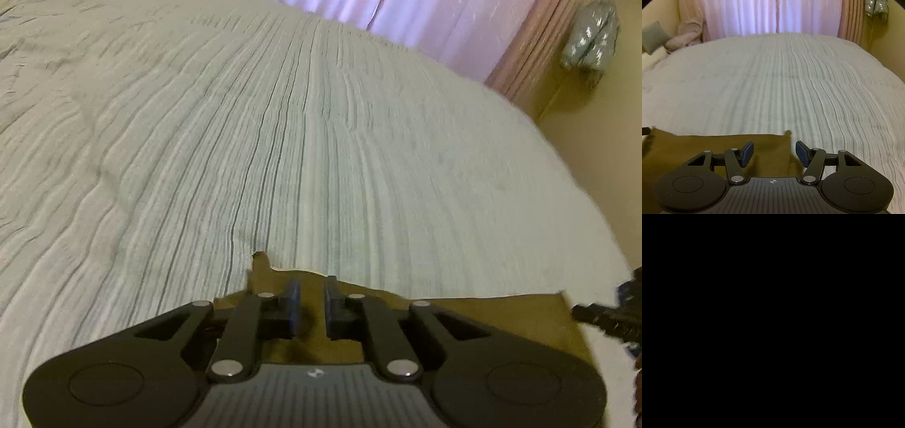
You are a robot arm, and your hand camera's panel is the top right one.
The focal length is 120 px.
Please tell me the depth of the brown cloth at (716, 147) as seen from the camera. 165 mm
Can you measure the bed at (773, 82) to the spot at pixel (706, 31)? 1658 mm
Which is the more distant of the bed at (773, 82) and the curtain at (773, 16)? the curtain
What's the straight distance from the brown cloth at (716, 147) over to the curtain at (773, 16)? 1553 mm
